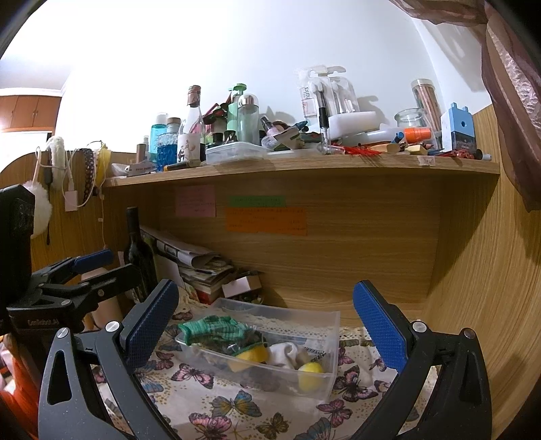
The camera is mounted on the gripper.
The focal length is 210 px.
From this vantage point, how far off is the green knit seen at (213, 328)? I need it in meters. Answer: The green knit seen at (213, 328) sits about 0.294 m away.
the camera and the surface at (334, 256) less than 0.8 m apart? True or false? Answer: True
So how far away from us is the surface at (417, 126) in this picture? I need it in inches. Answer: Approximately 9.6 in.
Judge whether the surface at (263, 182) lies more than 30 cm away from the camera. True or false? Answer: True
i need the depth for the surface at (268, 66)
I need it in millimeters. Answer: Estimated at 438 mm.
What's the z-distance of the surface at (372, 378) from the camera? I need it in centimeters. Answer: 24.7 cm, roughly.
